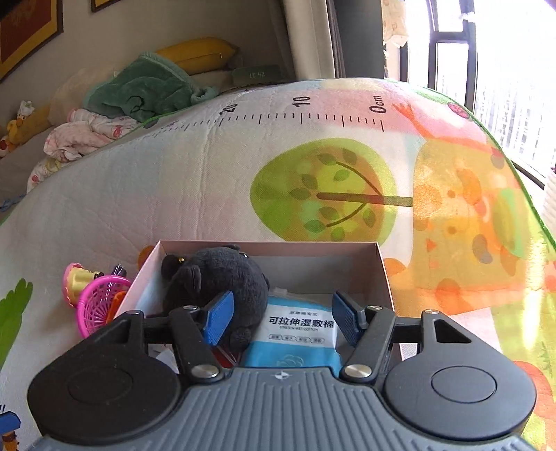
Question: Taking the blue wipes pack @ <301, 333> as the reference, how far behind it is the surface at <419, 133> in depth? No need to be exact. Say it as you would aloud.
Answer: twelve centimetres

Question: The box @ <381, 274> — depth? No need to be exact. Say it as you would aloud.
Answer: eighteen centimetres

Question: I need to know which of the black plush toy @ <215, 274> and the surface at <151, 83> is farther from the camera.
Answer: the surface at <151, 83>

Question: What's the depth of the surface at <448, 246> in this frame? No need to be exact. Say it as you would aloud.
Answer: twenty-six centimetres

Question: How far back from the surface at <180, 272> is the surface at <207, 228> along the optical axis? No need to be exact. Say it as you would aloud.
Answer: eleven centimetres

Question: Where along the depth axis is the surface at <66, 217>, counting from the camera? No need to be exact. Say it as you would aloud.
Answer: twenty-nine centimetres

